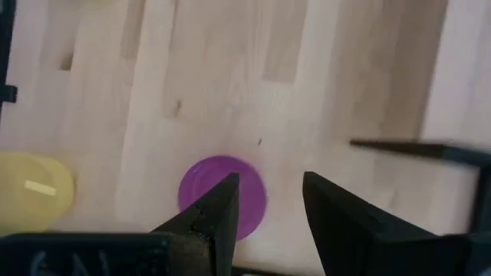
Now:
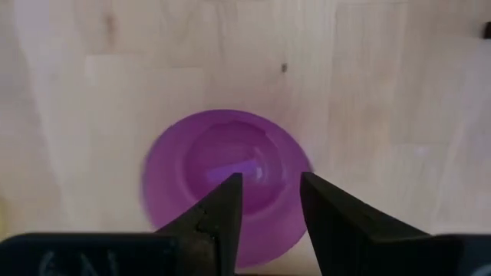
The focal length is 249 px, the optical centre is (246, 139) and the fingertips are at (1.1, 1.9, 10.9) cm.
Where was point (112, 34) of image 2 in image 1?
[178, 110]
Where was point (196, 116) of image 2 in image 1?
[211, 159]
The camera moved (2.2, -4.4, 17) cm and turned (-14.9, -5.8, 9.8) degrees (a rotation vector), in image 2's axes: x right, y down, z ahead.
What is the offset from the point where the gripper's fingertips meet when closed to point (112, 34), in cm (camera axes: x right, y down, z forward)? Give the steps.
Match in image 1: (178, 110)
Lens distortion: small
With the camera's turn undone = (178, 110) rotated by (14.9, 5.8, -9.8) degrees = (191, 53)
Parallax in x = 191 - 112 = 79 px
Pixels from centre = 191 - 246 = -55 px
Depth = (focal length * move right - pixels from centre * move ahead) / parallax = (249 * 2.2 - (-55) * 17) / 79 = (547.8 - (-935)) / 79 = 1482.8 / 79 = 18.8 cm
Right of the camera ≈ -10.3 cm
Down from the camera ≈ -8.0 cm
From the fingertips = (right, down, depth) - fingertips = (-10.3, -8.0, 18.8) - (1.1, 1.9, 10.9) = (-11.4, -9.9, 7.9) cm
Between the fingers? no
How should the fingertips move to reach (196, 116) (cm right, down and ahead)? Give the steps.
Match in image 1: (211, 159)
Lens distortion: small
With the camera's turn undone = (211, 159) rotated by (14.9, 5.8, -9.8) degrees = (235, 98)
Parallax in x = 235 - 196 = 39 px
Pixels from centre = 235 - 246 = -11 px
Depth = (focal length * move right - pixels from centre * move ahead) / parallax = (249 * 2.2 - (-11) * 17) / 39 = (547.8 - (-187)) / 39 = 734.8 / 39 = 18.8 cm
Right of the camera = (x - centre x) * depth / focal length = (196 - 246) * 18.8 / 249 = -3.8 cm
Down from the camera = (y - centre y) * depth / focal length = (116 - 139) * 18.8 / 249 = -1.7 cm
From the fingertips = (right, down, depth) - fingertips = (-3.8, -1.7, 18.8) - (1.1, 1.9, 10.9) = (-4.9, -3.6, 7.9) cm
Between the fingers? no
